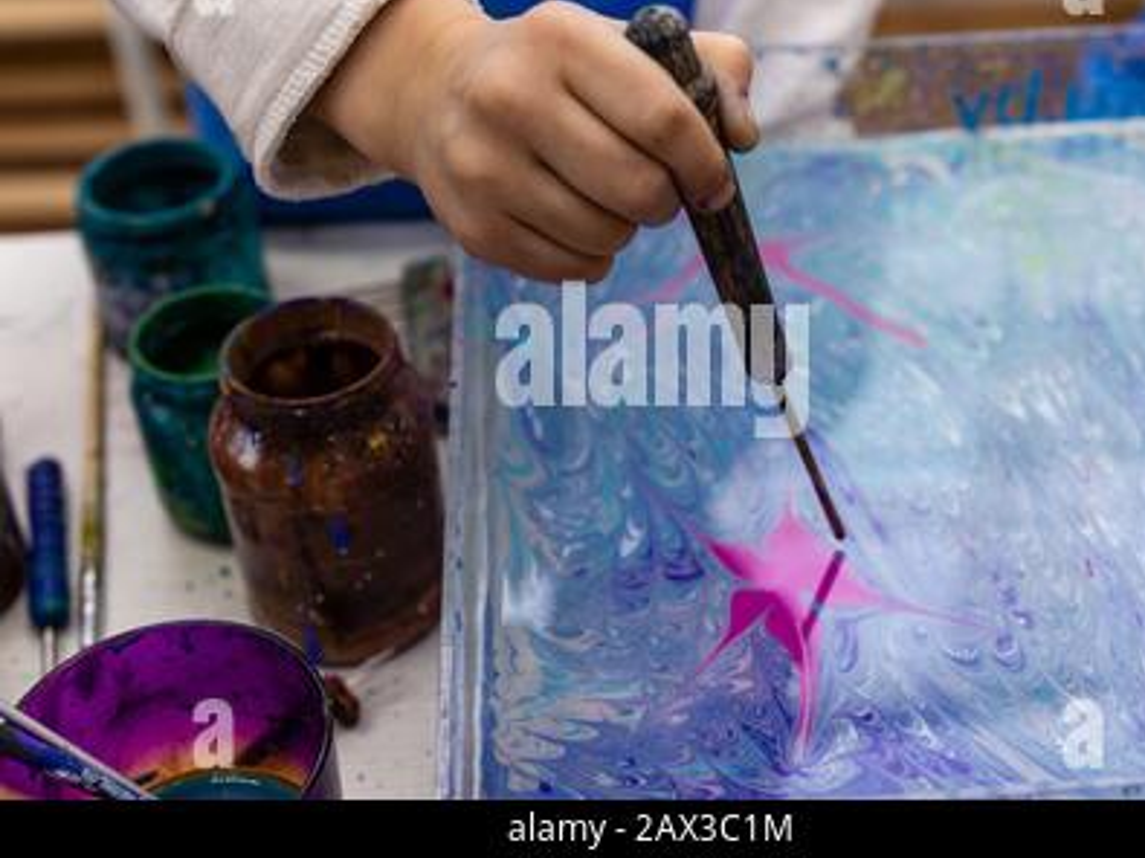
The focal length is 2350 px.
Estimate the true distance between the turquoise jar located at x=186, y=398 and the metal tool with blue handle located at x=47, y=557. Report lengths in centimetres. Reply in plain English.

I get 7.2 centimetres.

Estimate the true distance between the surface at x=894, y=726 and the glass jar located at x=331, y=479. Report lengths in centimetres. Reply in plain English.

I get 17.9 centimetres.

Estimate the true distance between the surface at x=589, y=572 and the surface at x=1071, y=334. Report lengths in centimetres. Reply in plain English.

I get 18.3 centimetres.

Depth of the glass jar located at x=331, y=479 from the viewer (centimetres)? Reply in plain English.

Roughly 69.2 centimetres.

Estimate the distance from the camera to the turquoise jar located at x=186, y=398. Report lengths in centimetres. Reply in plain English.

About 73.7 centimetres from the camera.

The metal tool with blue handle located at x=47, y=557 is how far from the camera (centimetres)? Reply in plain English.

I'd say 75.4 centimetres.

Figure out whether the surface at x=1071, y=334 or the surface at x=760, y=702 is nearer the camera. Reply in plain English.

The surface at x=760, y=702 is nearer the lens.

